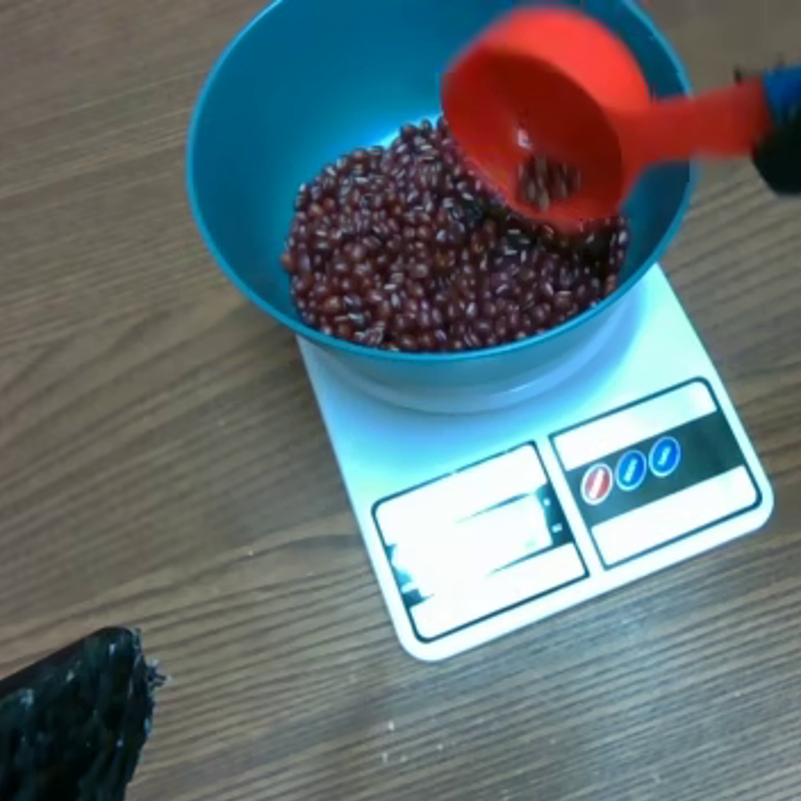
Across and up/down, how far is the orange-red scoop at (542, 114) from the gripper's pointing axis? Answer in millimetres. 10 millimetres to the right, 54 millimetres up
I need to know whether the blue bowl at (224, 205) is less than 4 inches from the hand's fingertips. nope
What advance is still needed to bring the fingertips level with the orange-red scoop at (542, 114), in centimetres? around 17.6 centimetres
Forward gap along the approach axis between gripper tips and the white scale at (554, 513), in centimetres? around 16.6 centimetres
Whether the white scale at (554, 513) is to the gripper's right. yep
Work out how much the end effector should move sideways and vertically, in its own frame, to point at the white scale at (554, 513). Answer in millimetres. 17 millimetres to the right, 87 millimetres down
